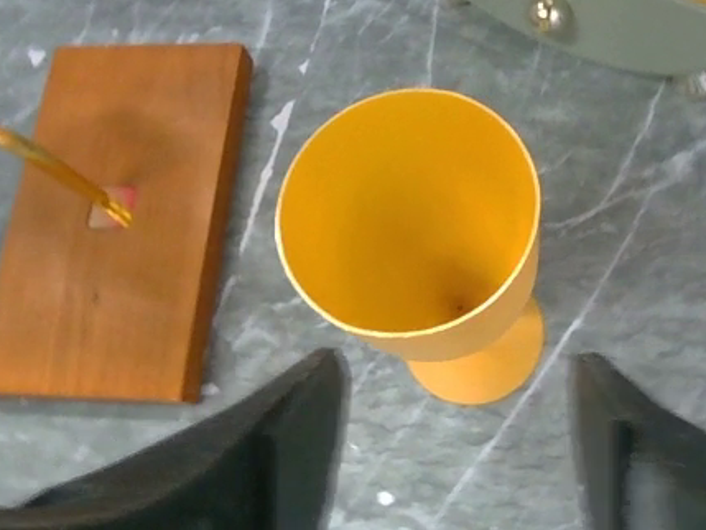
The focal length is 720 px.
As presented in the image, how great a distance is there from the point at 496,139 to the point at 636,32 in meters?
0.156

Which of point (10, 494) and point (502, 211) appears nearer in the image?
point (502, 211)

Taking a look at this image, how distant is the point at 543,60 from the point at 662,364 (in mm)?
191

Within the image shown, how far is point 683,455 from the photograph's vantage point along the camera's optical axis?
0.268 feet

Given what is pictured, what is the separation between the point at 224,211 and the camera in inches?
16.67

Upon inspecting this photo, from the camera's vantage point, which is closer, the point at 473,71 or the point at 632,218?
the point at 632,218

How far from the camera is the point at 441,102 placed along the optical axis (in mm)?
233

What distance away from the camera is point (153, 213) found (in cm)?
41.9

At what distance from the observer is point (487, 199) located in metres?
0.269

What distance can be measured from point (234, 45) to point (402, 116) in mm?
231

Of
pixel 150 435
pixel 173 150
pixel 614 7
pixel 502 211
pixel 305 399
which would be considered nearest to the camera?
pixel 305 399

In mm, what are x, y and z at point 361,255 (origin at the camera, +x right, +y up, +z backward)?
(4, 3, -274)

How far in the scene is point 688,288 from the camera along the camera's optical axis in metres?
0.346

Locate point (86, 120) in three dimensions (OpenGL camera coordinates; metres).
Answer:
(-0.151, 0.083, -0.450)

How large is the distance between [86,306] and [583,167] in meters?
0.279

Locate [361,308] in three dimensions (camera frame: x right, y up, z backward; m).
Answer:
(0.004, -0.016, -0.264)

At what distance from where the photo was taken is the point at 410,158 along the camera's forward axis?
25.8cm

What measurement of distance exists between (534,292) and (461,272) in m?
0.063

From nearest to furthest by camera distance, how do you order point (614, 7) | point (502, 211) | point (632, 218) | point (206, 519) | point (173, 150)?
1. point (206, 519)
2. point (502, 211)
3. point (614, 7)
4. point (632, 218)
5. point (173, 150)

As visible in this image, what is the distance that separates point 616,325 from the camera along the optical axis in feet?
1.150

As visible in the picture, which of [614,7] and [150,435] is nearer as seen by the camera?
[614,7]

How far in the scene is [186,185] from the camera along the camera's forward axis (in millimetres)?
419

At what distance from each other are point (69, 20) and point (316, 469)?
46.0 cm
